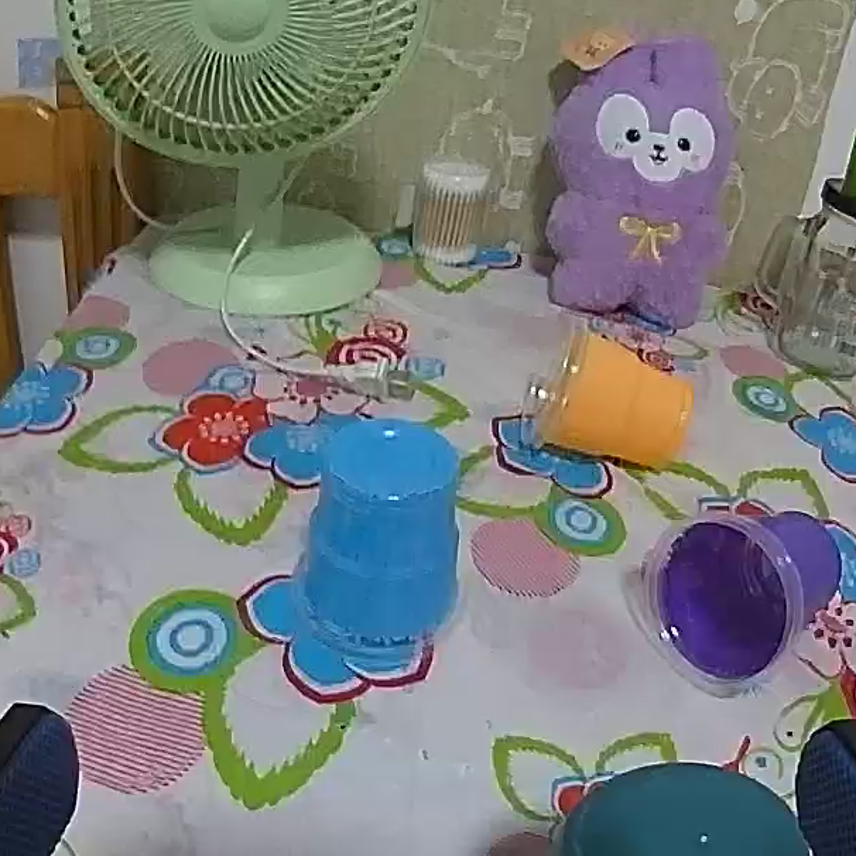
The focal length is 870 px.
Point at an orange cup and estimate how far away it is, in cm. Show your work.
Pixel: (615, 397)
Opposite edges: (600, 458), (630, 348)
Size in the image = √((630 − 600)² + (458 − 348)²) = 114 px
True size ≈ 6.2 cm
Distance = focal length × true size / size in the image = 870 × 6.2 / 114 = 47.3 cm
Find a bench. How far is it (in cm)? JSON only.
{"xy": [170, 835], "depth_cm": 27.4}
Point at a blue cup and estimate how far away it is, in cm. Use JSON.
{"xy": [382, 553], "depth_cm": 32.9}
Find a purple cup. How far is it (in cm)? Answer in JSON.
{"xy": [735, 595], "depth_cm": 39.9}
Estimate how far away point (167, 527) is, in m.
0.40
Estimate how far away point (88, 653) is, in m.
0.33
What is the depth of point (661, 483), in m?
0.48
